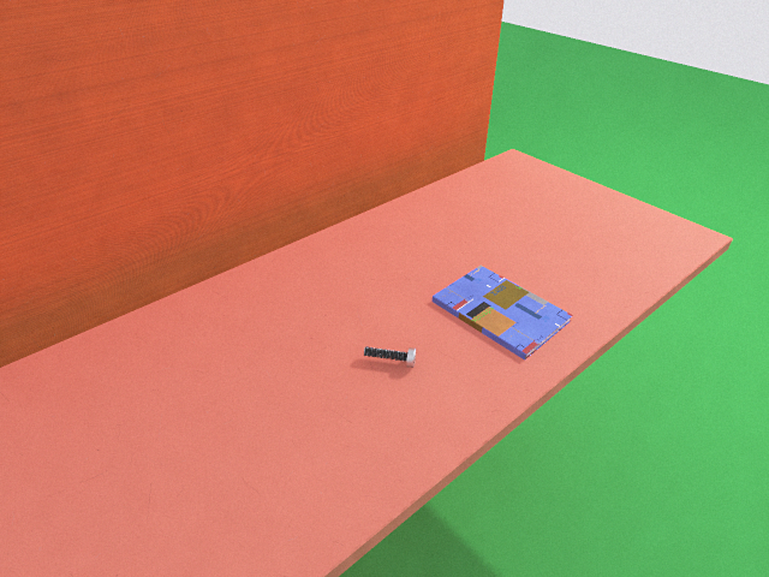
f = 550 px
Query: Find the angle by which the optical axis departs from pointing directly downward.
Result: 52°
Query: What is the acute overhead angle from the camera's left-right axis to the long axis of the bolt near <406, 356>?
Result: 11°
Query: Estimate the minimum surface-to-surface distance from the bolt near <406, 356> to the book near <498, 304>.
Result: 12.1 centimetres
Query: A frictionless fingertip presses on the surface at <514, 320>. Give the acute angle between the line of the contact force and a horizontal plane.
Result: 90°
